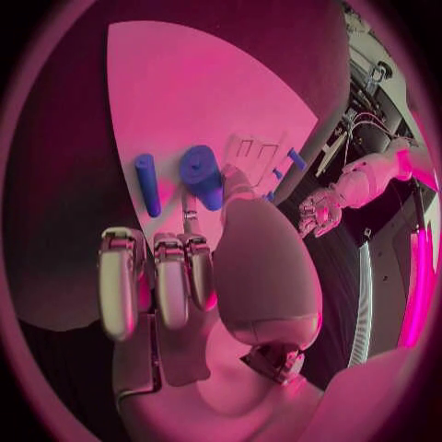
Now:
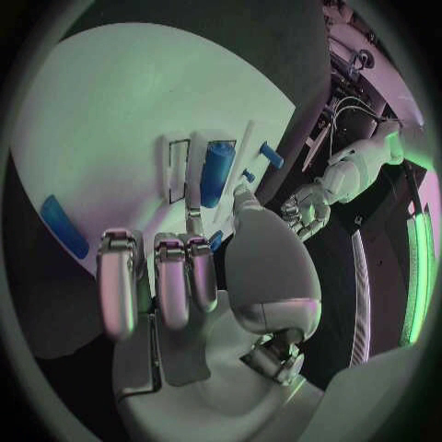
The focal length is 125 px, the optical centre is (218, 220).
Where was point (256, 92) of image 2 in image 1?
[291, 109]
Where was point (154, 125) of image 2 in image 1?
[229, 125]
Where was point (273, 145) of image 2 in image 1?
[296, 149]
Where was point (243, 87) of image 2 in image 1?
[284, 105]
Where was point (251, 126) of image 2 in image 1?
[285, 135]
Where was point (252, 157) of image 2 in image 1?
[281, 159]
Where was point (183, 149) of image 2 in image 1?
[245, 147]
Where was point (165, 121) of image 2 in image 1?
[236, 124]
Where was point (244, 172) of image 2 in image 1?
[274, 170]
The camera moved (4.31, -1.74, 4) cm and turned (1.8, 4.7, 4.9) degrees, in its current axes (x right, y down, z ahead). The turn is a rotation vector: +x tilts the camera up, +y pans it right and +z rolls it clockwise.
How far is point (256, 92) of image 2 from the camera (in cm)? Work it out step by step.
In image 1: (291, 109)
Lens distortion: too large to triangulate
Estimated depth ≈ 11.6 cm
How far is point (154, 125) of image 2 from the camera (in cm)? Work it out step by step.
In image 1: (229, 125)
Lens distortion: too large to triangulate
Estimated depth ≈ 7.5 cm
